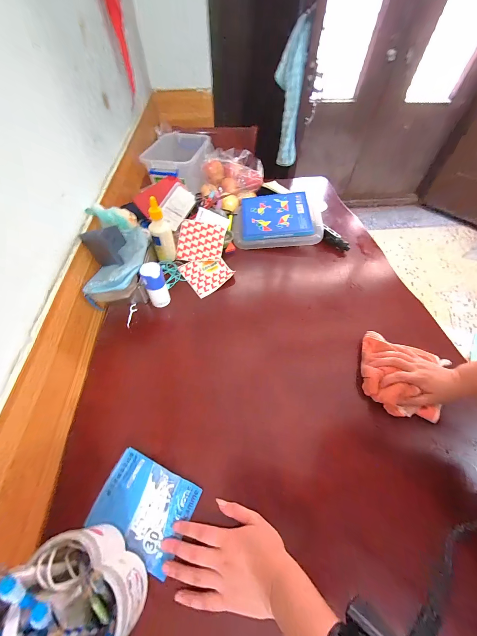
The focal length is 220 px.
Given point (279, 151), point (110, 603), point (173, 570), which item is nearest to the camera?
point (110, 603)

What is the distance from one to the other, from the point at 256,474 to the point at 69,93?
109.4cm

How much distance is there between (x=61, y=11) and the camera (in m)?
0.625

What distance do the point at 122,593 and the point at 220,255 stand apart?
26.19 inches

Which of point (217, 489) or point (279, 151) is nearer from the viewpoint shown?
point (217, 489)

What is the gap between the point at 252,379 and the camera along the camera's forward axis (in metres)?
0.565

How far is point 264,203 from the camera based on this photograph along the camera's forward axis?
0.768 metres

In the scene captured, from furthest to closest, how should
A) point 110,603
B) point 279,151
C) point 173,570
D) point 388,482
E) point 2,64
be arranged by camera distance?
point 279,151, point 2,64, point 388,482, point 173,570, point 110,603

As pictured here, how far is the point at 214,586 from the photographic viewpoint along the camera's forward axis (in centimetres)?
29.5

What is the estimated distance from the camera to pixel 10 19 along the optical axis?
1.661 feet

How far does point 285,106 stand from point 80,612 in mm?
1595

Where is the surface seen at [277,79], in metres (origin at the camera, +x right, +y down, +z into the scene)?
(0.178, -1.081, 1.016)

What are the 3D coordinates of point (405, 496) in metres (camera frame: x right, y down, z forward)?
(0.280, 0.299, 0.375)

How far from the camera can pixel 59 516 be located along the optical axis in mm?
323

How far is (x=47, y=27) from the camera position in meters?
0.566

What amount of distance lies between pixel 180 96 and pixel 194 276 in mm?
1469

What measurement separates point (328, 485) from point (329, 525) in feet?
0.204

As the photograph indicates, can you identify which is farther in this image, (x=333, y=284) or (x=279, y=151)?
(x=279, y=151)

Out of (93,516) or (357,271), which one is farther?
(357,271)

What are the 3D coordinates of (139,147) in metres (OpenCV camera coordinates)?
(-0.574, -0.990, 1.302)

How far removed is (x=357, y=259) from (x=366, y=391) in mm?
451

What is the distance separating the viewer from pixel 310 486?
15.63 inches

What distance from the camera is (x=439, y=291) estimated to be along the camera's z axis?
1.690 metres
